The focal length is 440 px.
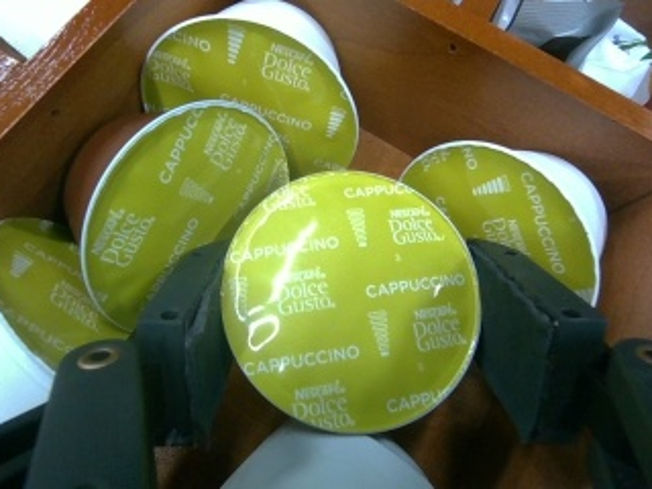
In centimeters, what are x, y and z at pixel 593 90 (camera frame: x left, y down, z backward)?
(-5.8, -3.4, -9.8)

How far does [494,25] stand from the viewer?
100 mm

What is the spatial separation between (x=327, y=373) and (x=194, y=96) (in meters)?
0.070

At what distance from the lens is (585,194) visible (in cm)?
10.2

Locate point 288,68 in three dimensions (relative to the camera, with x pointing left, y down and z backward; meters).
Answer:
(0.008, -0.038, -0.094)

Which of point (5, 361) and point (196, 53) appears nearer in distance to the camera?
point (5, 361)

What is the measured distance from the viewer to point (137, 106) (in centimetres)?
10.4

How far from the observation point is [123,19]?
87mm

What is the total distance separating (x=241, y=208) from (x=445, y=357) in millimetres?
52

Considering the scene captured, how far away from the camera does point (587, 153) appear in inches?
4.19

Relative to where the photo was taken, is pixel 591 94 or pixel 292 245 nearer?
pixel 292 245

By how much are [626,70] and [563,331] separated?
3.78 inches

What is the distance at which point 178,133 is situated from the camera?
82 millimetres

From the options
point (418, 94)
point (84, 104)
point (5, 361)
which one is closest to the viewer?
point (5, 361)

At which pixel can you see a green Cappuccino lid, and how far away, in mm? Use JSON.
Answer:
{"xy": [349, 300], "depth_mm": 77}

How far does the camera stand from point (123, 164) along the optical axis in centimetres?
7.5

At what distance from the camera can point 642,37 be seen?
0.422 feet

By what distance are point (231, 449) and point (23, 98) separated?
0.298ft
